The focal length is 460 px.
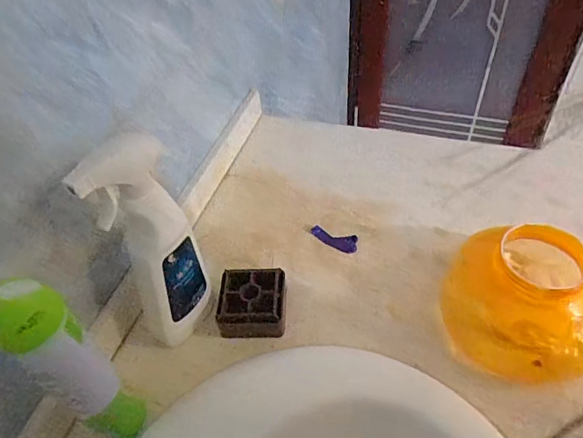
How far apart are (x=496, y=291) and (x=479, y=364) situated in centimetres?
8.4

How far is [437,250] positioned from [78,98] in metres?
0.478

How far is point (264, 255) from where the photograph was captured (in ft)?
2.152

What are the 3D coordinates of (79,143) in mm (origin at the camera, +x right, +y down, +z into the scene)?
(-209, -74, 456)

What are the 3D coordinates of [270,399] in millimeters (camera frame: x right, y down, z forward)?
(-24, 200, 514)

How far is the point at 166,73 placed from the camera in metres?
0.585

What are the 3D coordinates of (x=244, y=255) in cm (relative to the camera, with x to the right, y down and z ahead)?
(-6.7, 5.1, 65.9)

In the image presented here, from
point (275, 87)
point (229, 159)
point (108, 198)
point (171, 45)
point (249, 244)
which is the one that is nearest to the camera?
point (108, 198)

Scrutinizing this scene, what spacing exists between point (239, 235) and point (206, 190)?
100 millimetres

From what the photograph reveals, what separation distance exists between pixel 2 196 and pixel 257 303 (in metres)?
0.281

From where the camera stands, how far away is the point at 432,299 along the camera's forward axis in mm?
583

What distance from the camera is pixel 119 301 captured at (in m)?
0.544

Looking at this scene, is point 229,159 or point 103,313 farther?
point 229,159

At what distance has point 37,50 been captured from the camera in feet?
1.297

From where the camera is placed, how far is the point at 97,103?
1.546 ft

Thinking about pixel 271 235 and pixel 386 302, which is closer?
pixel 386 302

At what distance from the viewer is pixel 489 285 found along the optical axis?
0.537 m

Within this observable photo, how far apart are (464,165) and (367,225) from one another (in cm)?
20.4

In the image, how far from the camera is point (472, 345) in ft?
1.718

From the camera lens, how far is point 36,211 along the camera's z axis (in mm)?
426

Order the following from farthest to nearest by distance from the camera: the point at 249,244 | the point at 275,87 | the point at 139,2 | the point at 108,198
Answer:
the point at 275,87 → the point at 249,244 → the point at 139,2 → the point at 108,198

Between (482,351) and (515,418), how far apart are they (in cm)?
7.4
